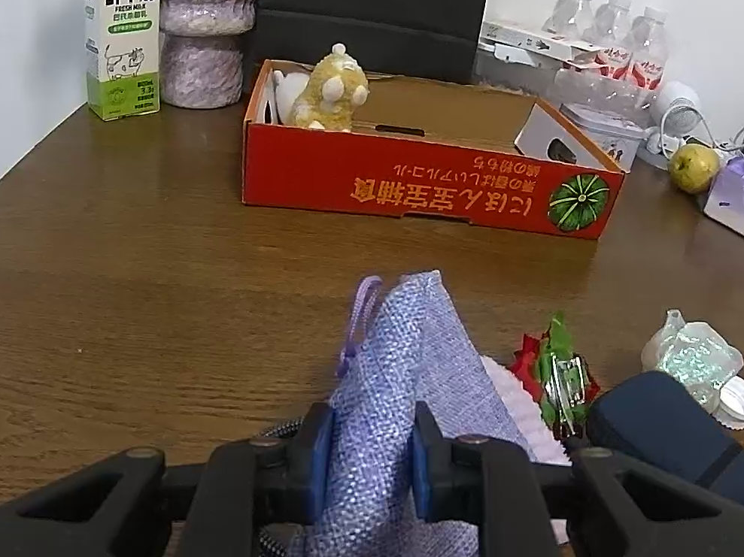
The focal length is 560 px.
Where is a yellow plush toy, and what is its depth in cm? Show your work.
Position in the image: (336, 86)
Edges: (308, 79), (360, 104)
Size in the image = √((360 - 308)² + (104 - 79)²) = 58 px
True size ≈ 5.5 cm
Distance = focal length × true size / size in the image = 560 × 5.5 / 58 = 53.1 cm
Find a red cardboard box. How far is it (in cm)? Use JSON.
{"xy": [424, 147], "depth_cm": 42.5}
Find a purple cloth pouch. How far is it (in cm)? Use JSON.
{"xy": [416, 351], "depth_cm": 14.5}
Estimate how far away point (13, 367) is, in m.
0.263
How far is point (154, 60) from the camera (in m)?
0.570
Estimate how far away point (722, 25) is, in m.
0.692
